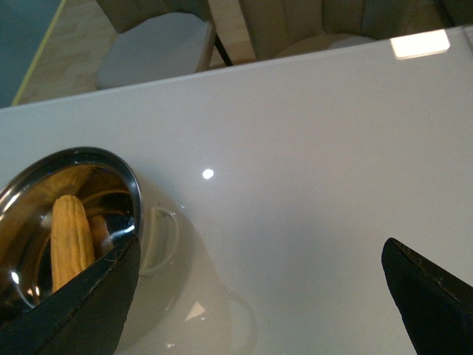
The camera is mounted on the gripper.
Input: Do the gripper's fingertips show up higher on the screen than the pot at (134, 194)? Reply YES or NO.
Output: NO.
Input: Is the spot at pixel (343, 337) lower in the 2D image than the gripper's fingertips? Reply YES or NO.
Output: YES.
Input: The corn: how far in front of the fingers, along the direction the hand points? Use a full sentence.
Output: The forward offset of the corn from the gripper's fingertips along the gripper's axis is 200 mm.
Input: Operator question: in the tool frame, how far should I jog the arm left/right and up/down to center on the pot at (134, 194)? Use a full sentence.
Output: Aligning the claw with the pot at (134, 194) in the gripper's frame takes 120 mm to the left and 104 mm down.
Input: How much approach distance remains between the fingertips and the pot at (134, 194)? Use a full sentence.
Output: To be level with the pot, the gripper must still advance 195 mm.
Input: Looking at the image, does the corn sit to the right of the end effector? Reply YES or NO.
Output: NO.
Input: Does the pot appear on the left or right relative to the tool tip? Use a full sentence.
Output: To bring the tool in line with the pot, nudge it left.
